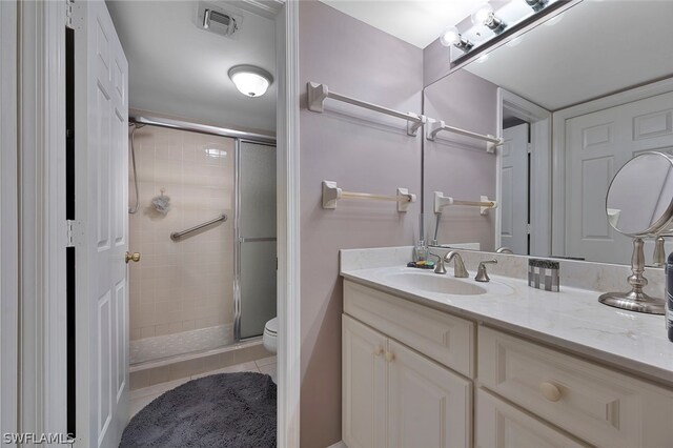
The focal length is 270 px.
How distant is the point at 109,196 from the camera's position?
1.12 metres

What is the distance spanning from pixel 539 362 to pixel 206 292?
267cm

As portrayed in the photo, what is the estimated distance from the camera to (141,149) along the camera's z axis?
2332mm

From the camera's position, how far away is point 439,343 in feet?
2.69

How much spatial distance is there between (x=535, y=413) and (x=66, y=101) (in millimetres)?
1573

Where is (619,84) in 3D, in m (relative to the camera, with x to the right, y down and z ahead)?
(0.97, -0.48, 0.91)

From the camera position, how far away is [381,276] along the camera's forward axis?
1.21 meters

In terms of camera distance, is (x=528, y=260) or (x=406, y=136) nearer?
(x=528, y=260)

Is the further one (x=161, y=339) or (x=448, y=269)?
(x=161, y=339)

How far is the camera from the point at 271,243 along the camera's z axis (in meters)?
2.82

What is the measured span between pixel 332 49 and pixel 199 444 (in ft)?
6.90

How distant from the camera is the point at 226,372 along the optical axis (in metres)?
2.05

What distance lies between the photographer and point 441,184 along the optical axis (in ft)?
5.08

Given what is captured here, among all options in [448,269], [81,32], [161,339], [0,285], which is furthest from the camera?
[161,339]

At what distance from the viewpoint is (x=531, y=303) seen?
808mm

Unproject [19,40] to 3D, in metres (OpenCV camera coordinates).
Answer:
(-0.89, -0.52, 0.75)

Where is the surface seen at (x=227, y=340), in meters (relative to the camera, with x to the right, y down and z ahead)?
(-1.06, 1.14, 2.60)

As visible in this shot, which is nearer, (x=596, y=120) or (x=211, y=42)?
(x=596, y=120)

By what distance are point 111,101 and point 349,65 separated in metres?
1.10

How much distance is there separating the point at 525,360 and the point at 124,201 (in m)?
1.75

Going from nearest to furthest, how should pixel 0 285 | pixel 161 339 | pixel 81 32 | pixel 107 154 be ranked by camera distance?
pixel 0 285 → pixel 81 32 → pixel 107 154 → pixel 161 339

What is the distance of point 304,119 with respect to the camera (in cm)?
123

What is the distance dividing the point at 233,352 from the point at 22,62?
2245mm
